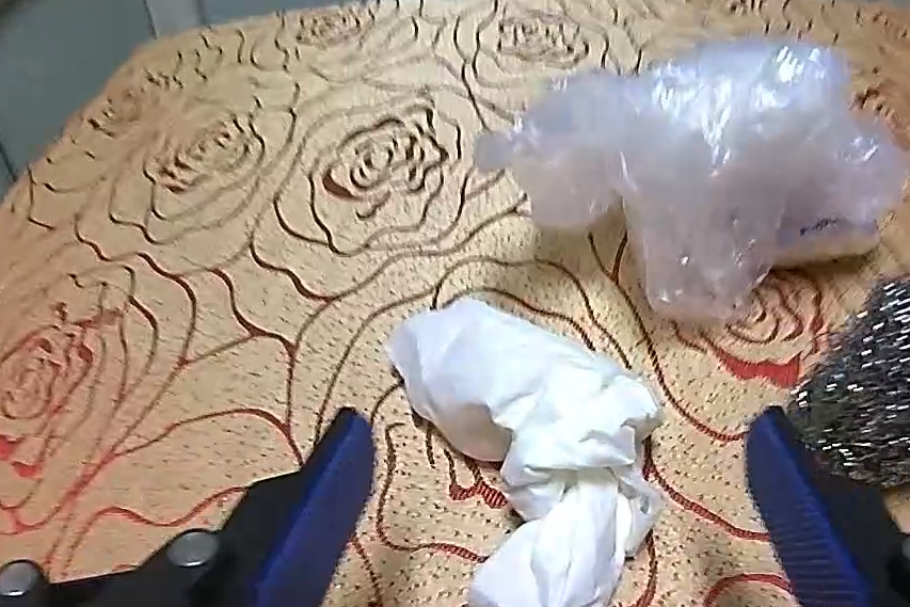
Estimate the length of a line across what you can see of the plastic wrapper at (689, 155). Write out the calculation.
Physical size ≈ 7.3 cm
Opposite edges: (649, 67), (751, 289)
Apparent size = √((751 - 649)² + (289 - 67)²) = 244 px
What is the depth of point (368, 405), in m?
0.18
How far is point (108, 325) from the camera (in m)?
0.20
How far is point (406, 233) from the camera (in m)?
0.24
